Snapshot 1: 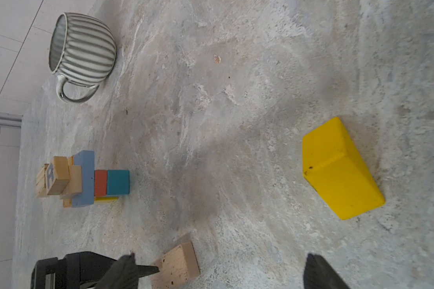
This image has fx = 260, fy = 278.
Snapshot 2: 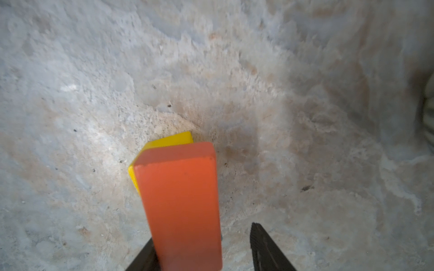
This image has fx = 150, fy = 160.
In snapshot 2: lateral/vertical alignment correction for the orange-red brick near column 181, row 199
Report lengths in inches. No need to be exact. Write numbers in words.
zero inches to the left, two inches up
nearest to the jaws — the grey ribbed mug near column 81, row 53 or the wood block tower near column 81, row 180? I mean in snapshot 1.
the wood block tower
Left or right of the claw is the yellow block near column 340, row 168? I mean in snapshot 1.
right
